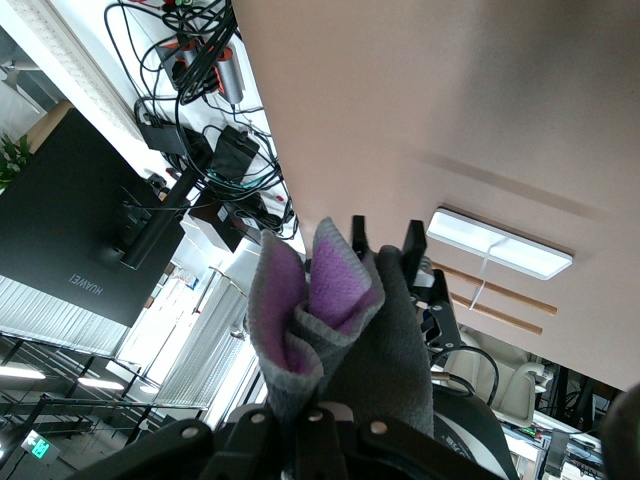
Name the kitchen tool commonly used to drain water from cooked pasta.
a colander
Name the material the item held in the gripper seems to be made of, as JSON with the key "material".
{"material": "fabric"}
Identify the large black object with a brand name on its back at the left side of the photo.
a monitor
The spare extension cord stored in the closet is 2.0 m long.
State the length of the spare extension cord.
2.0 m
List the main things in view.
cloth, gripper, monitor, cables, ceiling lights, plant, exit sign
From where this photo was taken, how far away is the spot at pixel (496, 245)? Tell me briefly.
Around 0.723 metres.
